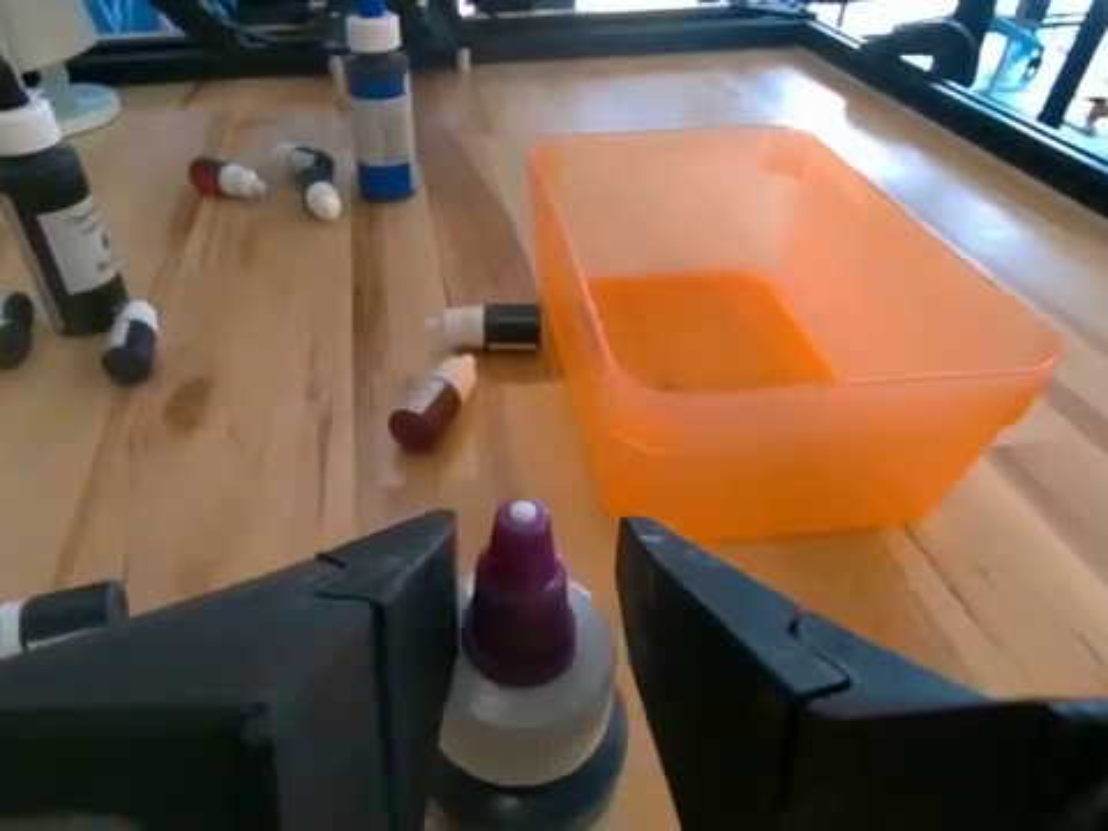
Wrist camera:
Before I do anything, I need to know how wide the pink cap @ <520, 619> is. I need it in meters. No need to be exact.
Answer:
0.01 meters
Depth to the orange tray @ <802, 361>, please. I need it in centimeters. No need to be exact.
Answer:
31 centimeters
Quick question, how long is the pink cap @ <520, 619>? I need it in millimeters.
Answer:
23 millimeters
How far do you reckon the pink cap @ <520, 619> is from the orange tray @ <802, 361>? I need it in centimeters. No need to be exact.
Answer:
26 centimeters
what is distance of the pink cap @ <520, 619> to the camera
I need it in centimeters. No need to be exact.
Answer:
9 centimeters
